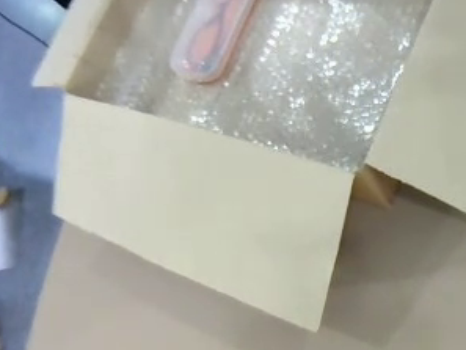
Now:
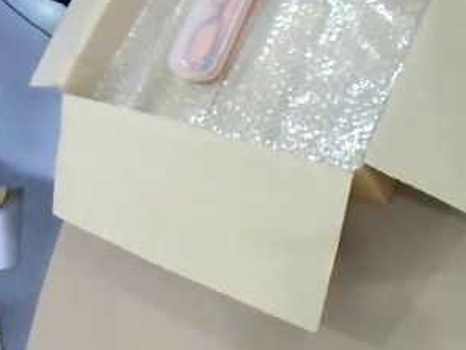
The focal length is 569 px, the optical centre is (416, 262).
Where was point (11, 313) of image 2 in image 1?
[11, 313]
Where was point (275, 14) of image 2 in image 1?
[276, 15]
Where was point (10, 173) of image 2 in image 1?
[10, 173]
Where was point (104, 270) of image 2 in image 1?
[105, 270]
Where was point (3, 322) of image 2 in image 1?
[4, 322]
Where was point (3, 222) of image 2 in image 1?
[4, 222]
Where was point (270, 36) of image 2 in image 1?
[271, 37]
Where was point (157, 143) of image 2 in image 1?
[159, 144]
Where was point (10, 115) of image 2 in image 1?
[10, 115]
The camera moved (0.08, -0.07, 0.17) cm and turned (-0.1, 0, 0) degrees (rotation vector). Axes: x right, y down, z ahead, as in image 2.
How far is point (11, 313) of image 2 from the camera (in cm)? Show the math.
Same point in image 1: (11, 313)
Lens distortion: too large to triangulate
Estimated depth ~ 163.2 cm
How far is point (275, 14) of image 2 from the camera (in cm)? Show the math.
Same point in image 1: (276, 15)
Lens distortion: too large to triangulate
Estimated depth ~ 55.2 cm
